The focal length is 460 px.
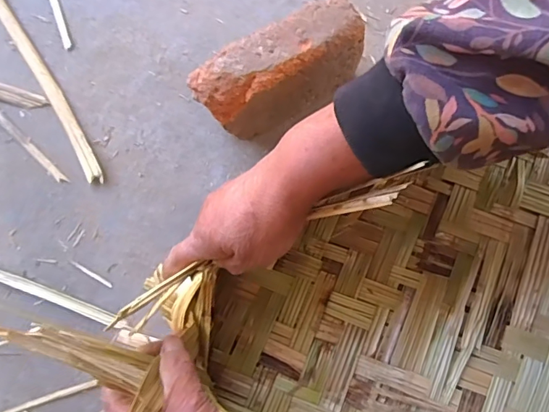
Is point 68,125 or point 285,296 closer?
point 285,296

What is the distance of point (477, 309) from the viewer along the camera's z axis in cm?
42.9

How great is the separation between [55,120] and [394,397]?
1.466 feet

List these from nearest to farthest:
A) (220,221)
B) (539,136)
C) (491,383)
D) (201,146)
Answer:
(539,136)
(220,221)
(491,383)
(201,146)

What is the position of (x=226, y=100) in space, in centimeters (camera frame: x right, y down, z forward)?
(-3.9, -9.1, 41.1)

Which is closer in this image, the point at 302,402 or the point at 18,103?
the point at 302,402

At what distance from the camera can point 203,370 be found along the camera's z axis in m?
0.387

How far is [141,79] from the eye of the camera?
529mm

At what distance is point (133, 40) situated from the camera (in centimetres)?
54.1

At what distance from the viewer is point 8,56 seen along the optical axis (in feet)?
1.794

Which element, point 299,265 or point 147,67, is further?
point 147,67

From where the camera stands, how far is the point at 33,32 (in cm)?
55.0

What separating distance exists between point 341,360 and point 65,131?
0.371 metres

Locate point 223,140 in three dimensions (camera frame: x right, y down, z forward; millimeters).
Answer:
(-52, -70, 505)

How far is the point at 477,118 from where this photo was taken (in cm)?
23.4

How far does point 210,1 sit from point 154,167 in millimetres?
203

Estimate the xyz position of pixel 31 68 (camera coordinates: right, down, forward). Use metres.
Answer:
(-0.259, -0.149, 0.541)

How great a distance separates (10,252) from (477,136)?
45.7 cm

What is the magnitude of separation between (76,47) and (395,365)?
47.8cm

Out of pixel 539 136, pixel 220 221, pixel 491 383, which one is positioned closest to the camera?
pixel 539 136

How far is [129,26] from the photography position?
545 millimetres

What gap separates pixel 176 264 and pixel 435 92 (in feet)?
0.759

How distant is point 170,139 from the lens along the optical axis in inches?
20.14
